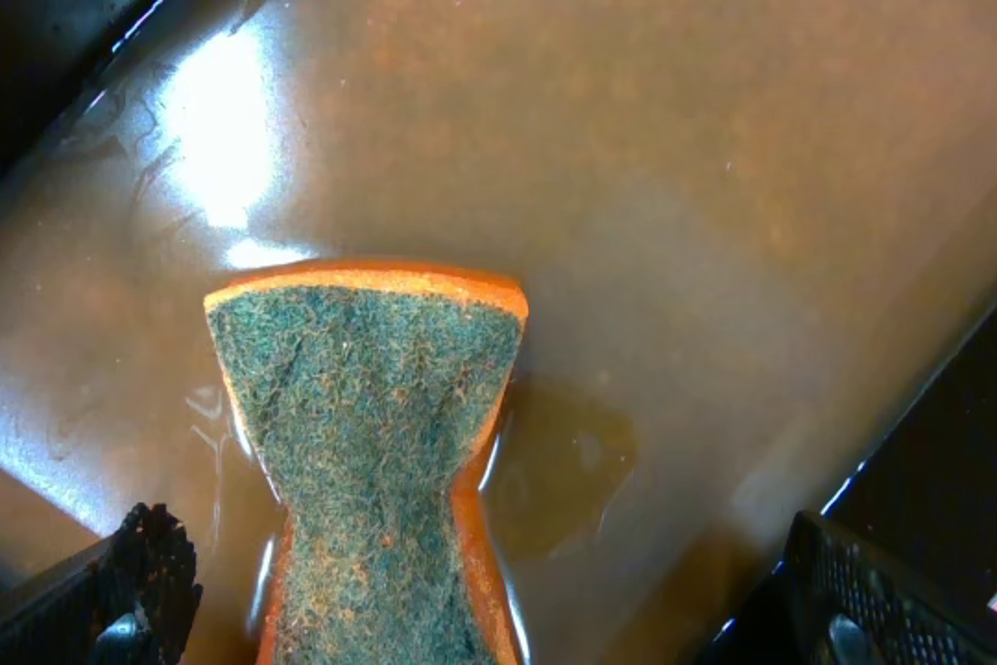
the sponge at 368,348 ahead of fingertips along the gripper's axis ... 1.7 cm
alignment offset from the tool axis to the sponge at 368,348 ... 1.9 cm to the left, then 2.7 cm up
